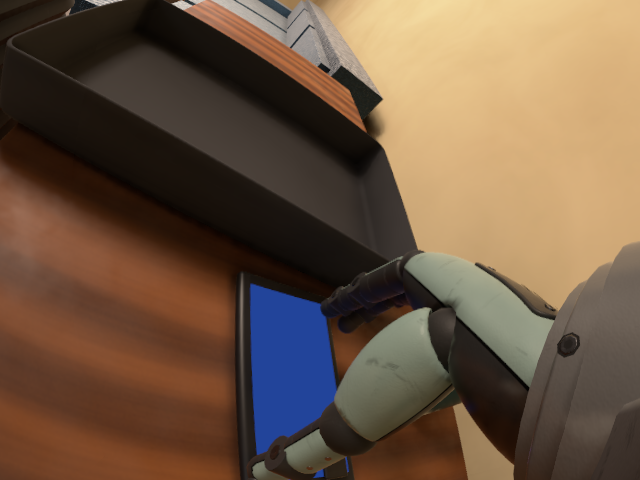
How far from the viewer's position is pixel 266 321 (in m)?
0.174

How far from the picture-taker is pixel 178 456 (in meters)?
0.107

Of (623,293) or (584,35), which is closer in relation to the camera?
(623,293)

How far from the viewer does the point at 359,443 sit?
0.075m

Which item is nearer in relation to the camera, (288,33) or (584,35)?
(584,35)

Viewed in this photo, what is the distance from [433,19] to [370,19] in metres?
0.687

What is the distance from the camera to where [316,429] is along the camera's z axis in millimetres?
84

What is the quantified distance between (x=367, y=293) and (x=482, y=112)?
2.421ft

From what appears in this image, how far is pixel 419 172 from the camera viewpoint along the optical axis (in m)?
0.790

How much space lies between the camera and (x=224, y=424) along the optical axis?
0.130 metres

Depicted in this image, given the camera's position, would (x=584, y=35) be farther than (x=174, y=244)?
Yes

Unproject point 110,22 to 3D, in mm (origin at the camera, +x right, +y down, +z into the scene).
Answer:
(-192, -199, 200)

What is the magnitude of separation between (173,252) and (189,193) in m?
0.035

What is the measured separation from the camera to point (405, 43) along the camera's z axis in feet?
3.637

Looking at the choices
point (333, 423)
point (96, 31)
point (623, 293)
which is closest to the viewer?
point (623, 293)

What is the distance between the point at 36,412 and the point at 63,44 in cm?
24.2

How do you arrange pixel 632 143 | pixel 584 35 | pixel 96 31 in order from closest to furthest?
pixel 96 31, pixel 632 143, pixel 584 35

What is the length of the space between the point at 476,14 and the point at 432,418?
1.169 metres

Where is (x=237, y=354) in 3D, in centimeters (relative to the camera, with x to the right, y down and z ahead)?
(-4.2, 5.9, 15.3)

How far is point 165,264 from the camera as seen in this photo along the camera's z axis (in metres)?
0.161

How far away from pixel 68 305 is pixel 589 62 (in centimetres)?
88.4

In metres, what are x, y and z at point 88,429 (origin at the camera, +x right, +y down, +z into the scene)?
(-0.093, 0.076, 0.088)

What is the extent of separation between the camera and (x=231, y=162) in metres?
0.247
